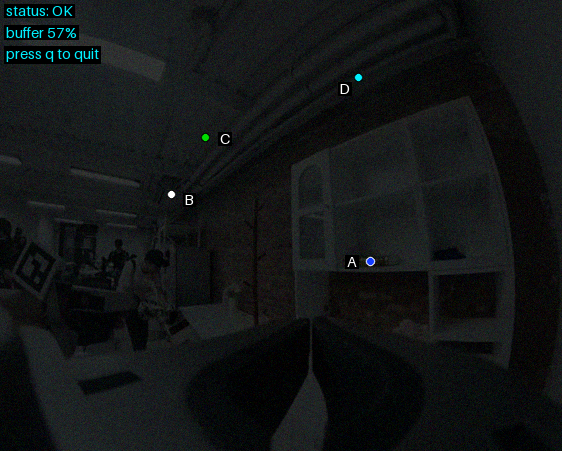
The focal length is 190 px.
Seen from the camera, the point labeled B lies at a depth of 3.8 m.
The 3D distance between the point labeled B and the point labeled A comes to 4.1 m.
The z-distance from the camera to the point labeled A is 0.8 m.
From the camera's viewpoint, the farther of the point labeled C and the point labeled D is the point labeled C.
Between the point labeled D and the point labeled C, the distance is 2.1 m.
